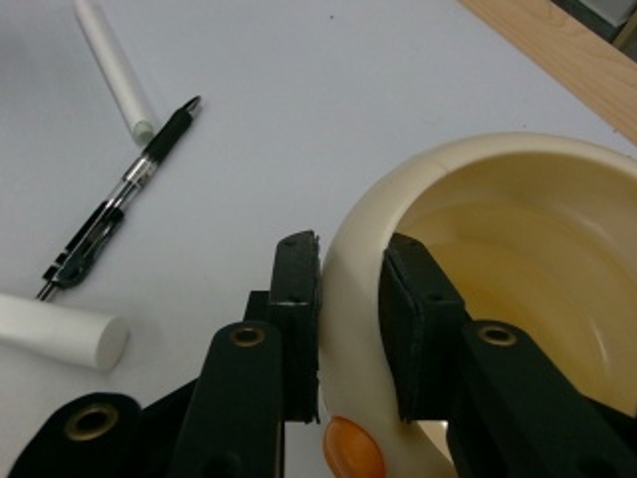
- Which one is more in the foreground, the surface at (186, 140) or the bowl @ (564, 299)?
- the bowl @ (564, 299)
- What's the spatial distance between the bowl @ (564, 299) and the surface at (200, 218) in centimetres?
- 17.6 centimetres
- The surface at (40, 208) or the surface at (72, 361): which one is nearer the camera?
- the surface at (72, 361)
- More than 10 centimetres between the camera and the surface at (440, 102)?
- yes
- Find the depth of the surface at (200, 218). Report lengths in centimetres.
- 23.6 centimetres
